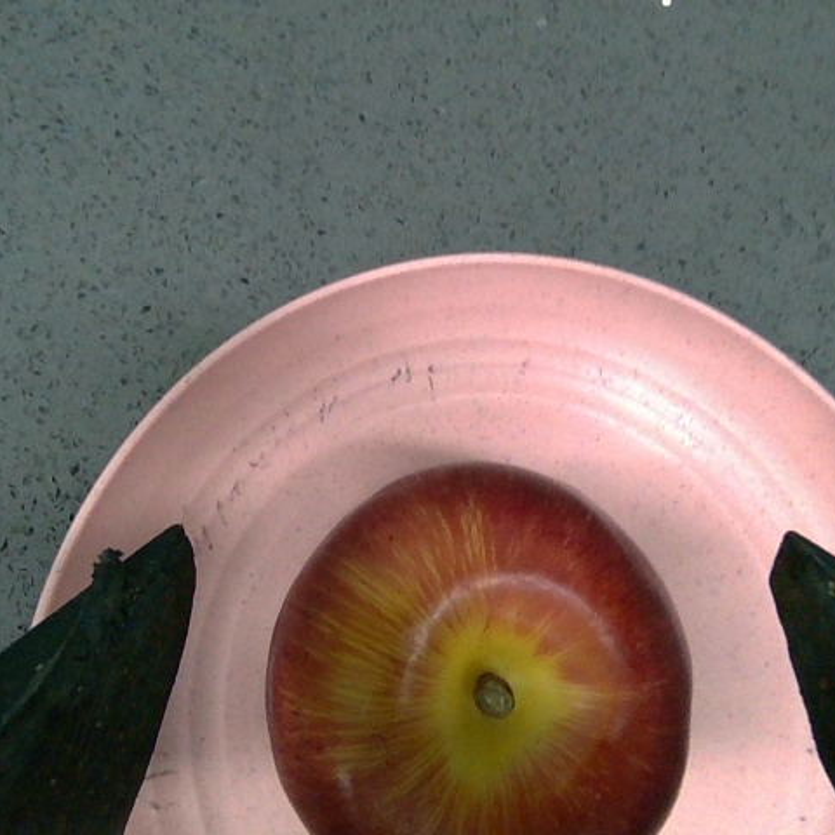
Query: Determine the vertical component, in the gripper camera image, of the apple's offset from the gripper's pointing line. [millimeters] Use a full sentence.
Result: In the gripper frame, the vertical correction needed to align with the apple is 18 millimetres down.
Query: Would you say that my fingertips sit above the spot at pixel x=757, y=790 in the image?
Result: Yes.
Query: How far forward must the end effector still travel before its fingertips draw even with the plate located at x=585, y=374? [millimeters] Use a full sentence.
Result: Along where the gripper points, the separation between its tips and the plate is 100 millimetres.
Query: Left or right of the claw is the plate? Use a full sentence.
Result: Aligning the TCP with the plate requires a shift to the right.
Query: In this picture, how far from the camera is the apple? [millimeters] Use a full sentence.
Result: The apple sits 108 millimetres from the camera.
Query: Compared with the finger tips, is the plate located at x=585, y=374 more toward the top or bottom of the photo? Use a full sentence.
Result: The plate located at x=585, y=374 is nearer the top of the photo than the finger tips.
